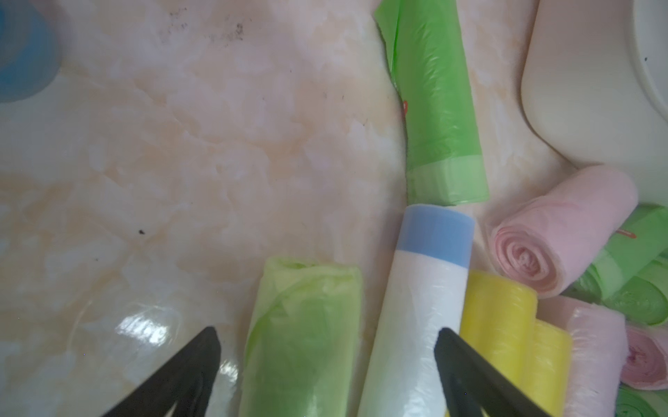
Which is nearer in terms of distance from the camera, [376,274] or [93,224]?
[93,224]

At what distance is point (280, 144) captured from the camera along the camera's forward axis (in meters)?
0.147

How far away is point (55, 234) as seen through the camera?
109 millimetres

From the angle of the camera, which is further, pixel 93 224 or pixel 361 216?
pixel 361 216

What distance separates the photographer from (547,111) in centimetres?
20.4

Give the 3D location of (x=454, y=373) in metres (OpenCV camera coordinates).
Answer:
(0.045, 0.054, 0.081)

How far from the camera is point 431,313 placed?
0.412ft

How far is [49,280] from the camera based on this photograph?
0.107 meters

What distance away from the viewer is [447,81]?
145 millimetres

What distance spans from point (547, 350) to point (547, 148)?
0.597ft

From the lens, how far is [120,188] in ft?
0.390

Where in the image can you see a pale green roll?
[303,325]

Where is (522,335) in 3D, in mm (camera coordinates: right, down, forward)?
(119, 73, 141)

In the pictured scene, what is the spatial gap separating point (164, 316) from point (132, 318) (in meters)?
0.014

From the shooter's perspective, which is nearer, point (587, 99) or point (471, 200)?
point (471, 200)

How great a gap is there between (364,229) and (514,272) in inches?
5.15

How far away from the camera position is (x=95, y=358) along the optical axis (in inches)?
4.34

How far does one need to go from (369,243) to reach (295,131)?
0.282ft
